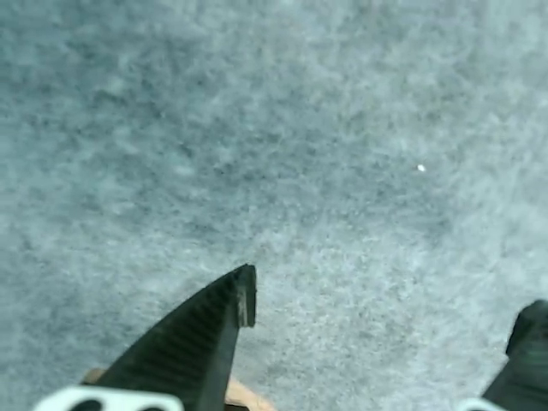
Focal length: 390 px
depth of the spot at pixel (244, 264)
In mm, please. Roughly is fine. 131
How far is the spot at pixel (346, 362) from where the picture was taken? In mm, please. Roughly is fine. 146
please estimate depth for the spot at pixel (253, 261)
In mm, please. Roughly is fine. 131
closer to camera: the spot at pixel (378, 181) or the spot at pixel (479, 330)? spot at pixel (378, 181)
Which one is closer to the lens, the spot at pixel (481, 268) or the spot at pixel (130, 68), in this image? spot at pixel (130, 68)
